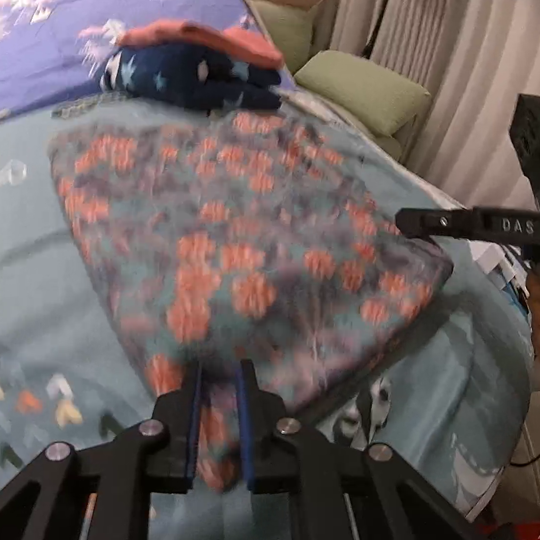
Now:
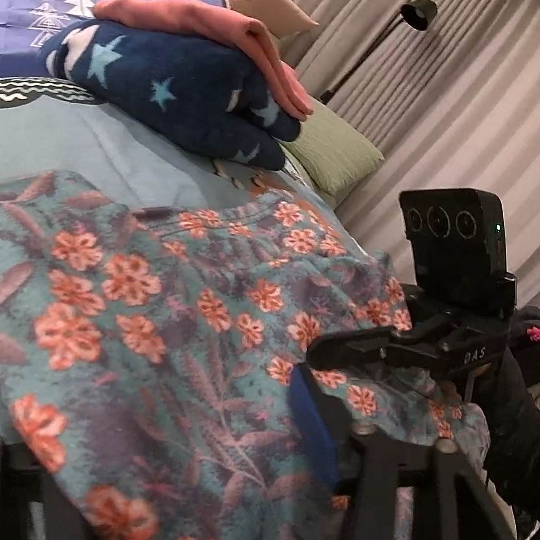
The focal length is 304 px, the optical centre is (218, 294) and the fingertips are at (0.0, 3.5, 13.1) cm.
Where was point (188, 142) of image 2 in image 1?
[184, 102]
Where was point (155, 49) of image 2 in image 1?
[150, 57]
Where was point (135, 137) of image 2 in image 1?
[154, 110]
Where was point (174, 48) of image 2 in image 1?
[158, 53]
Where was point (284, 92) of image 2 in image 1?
[245, 54]
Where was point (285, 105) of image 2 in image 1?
[252, 63]
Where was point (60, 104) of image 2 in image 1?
[111, 104]
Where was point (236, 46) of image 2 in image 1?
[184, 41]
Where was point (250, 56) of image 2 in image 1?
[196, 43]
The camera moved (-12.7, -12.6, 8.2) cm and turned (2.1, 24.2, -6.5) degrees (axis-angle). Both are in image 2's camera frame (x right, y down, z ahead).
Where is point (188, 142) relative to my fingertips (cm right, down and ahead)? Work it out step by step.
Same point in image 1: (184, 102)
Lens distortion: significant, but it mostly cancels in the depth
With the camera's turn undone = (184, 102) rotated by (-2.1, -24.2, 6.5) degrees = (67, 83)
Shift in x = 67 - 188 = -121 px
Pixels from centre = 67 - 218 = -151 px
Depth = (focal length * move right - pixels from centre * move ahead) / shift = (304 * (-12.7) - (-151) * 8.2) / (-121) = (-3860.8 - (-1238.2)) / (-121) = -2622.6 / (-121) = 21.7 cm
Right of the camera ~ -2.4 cm
Down from the camera ~ -11.9 cm
Offset = (right, down, depth) - fingertips = (-2.4, -11.9, 21.7) - (0.0, 3.5, 13.1) = (-2.4, -15.4, 8.6) cm
Would the fingertips close on that exact spot? no
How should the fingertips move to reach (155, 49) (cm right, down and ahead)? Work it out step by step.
Same point in image 1: (150, 57)
Lens distortion: significant, but it mostly cancels in the depth
With the camera's turn undone = (150, 57) rotated by (-2.1, -24.2, 6.5) degrees = (31, 17)
Shift in x = 31 - 155 = -124 px
Pixels from centre = 31 - 218 = -187 px
Depth = (focal length * move right - pixels from centre * move ahead) / shift = (304 * (-12.7) - (-187) * 8.2) / (-124) = (-3860.8 - (-1533.4)) / (-124) = -2327.4 / (-124) = 18.8 cm
Right of the camera ~ -5.3 cm
Down from the camera ~ -20.5 cm
Offset = (right, down, depth) - fingertips = (-5.3, -20.5, 18.8) - (0.0, 3.5, 13.1) = (-5.3, -24.0, 5.7) cm
Would the fingertips close on that exact spot? no
